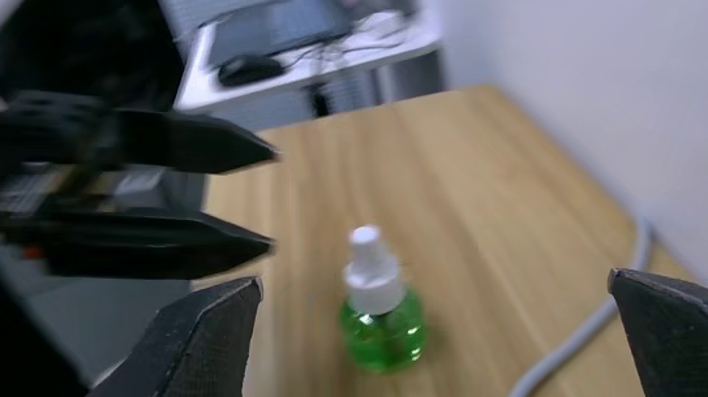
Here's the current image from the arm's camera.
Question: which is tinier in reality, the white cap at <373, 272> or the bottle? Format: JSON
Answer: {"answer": "white cap"}

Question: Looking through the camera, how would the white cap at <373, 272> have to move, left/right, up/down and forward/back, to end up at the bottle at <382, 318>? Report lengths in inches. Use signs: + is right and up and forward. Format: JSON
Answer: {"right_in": 0.1, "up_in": -0.9, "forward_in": 0.7}

